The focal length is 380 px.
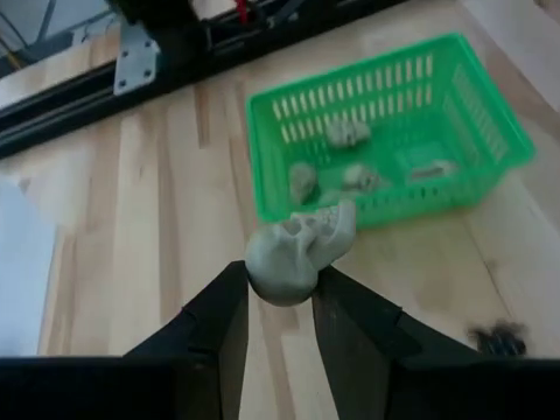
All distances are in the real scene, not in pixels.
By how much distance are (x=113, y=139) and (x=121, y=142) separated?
0.014m

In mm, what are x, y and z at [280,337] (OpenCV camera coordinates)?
(0, 83, 244)

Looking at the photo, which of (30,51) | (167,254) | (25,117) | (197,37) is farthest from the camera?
(30,51)

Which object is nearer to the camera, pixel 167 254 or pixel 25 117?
pixel 167 254

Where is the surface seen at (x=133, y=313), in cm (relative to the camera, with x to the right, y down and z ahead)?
(-11.2, 7.9, 27.9)

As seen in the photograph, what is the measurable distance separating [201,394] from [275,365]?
205 millimetres

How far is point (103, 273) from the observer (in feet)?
0.998

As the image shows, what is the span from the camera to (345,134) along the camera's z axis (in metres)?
0.292

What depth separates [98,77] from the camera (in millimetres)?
422

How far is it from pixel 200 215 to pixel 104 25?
97.97 inches

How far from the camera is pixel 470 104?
25.4 cm

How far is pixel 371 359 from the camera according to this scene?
6.8 centimetres

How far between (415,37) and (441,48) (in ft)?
0.305

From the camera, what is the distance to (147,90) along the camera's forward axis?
0.392 m

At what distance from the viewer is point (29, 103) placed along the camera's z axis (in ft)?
1.423

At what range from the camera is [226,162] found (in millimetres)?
330

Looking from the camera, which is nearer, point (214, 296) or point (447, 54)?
point (214, 296)
